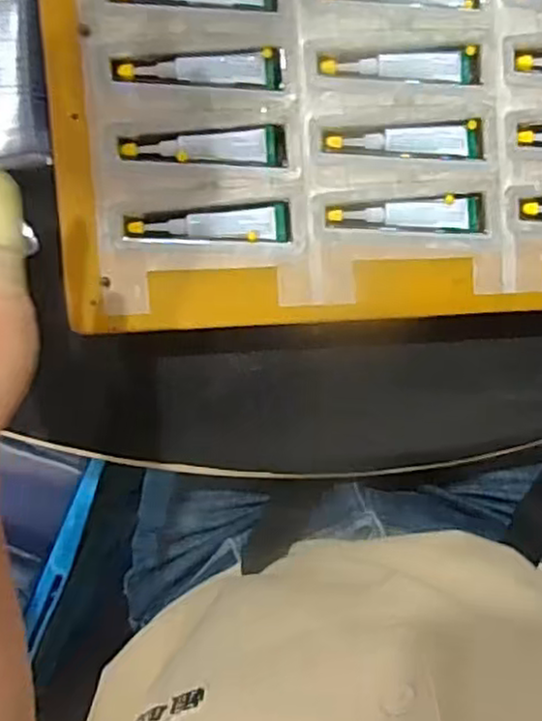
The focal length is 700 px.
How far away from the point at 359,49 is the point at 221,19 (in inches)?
3.04

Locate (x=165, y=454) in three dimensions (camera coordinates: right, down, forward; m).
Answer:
(-0.065, 0.060, 0.453)

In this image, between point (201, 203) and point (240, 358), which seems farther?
point (240, 358)

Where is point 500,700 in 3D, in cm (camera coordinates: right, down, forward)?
(8.0, 11.9, 23.4)

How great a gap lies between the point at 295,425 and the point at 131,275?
0.458 ft

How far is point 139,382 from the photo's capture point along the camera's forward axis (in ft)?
1.504

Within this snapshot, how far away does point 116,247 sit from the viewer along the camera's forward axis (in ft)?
1.324

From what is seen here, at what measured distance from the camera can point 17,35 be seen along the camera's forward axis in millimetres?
414

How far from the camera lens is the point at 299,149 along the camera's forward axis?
0.394 m

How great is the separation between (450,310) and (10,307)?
233mm

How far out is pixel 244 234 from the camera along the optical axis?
1.321 feet

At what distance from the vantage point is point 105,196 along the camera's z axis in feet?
1.315

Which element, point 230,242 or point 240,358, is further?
point 240,358

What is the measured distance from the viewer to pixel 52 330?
0.444 m

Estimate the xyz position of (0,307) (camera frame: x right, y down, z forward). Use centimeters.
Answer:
(-10.7, -2.1, 30.0)

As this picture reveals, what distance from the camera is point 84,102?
0.395 metres

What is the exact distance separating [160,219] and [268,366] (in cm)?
11.1

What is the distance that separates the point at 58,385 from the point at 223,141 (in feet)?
0.587

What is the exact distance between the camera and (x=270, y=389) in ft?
1.481

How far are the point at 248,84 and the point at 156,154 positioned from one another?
0.064 m
